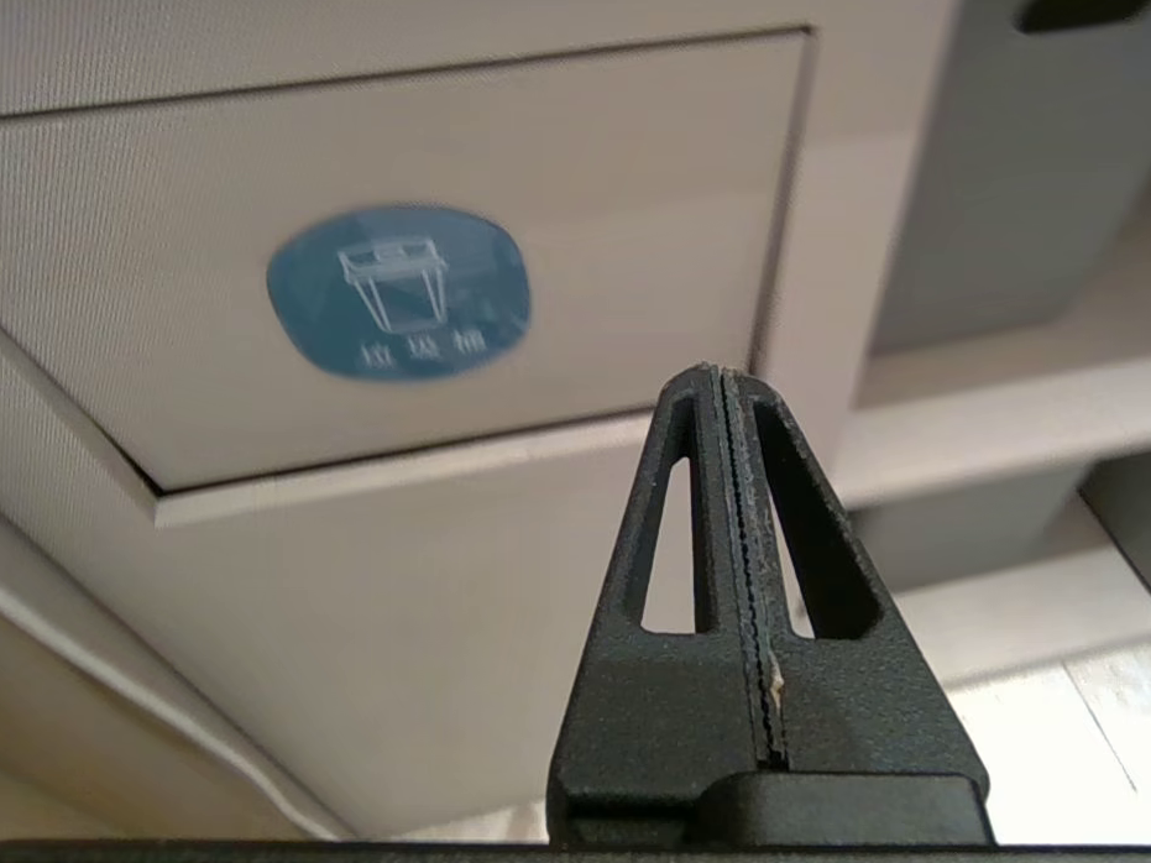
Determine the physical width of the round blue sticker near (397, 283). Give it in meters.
0.101 m
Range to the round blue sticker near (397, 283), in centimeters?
31.9 cm
